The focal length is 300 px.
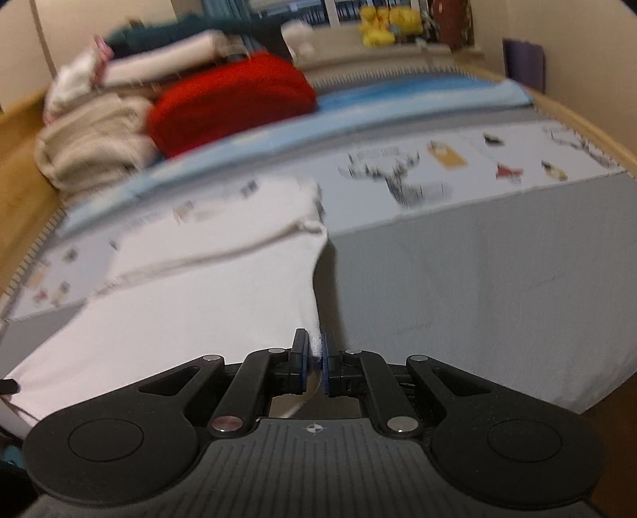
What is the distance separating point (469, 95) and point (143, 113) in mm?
1132

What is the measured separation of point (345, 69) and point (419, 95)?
0.596m

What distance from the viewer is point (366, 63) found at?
3.903 ft

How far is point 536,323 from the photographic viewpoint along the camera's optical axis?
0.934 ft

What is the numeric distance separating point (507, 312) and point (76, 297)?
83.0 centimetres

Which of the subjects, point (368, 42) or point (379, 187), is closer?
point (379, 187)

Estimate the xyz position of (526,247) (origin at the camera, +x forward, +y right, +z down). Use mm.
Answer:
(367, 318, -31)

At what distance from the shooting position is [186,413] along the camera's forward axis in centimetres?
6.0

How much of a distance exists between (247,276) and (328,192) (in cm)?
24.8

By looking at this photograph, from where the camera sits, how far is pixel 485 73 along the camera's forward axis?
38.19 inches

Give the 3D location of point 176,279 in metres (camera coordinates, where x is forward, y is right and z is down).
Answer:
(0.459, -0.230, 0.019)

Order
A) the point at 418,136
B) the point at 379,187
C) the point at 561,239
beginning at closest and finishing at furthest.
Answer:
the point at 561,239 < the point at 379,187 < the point at 418,136

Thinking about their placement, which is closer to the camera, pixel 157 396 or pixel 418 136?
pixel 157 396

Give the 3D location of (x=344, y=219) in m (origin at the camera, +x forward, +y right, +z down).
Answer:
(0.500, 0.049, -0.082)

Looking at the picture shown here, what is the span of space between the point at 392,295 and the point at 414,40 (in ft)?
4.950

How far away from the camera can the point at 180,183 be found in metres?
0.796

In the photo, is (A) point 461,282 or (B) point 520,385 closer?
(B) point 520,385

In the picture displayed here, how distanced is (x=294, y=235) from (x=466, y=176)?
0.358m

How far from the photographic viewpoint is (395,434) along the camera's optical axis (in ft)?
0.176

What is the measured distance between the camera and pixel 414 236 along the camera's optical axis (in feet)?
1.430

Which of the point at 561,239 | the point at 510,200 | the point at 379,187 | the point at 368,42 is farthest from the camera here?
the point at 368,42

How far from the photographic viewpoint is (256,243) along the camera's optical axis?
473mm

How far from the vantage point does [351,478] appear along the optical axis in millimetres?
43
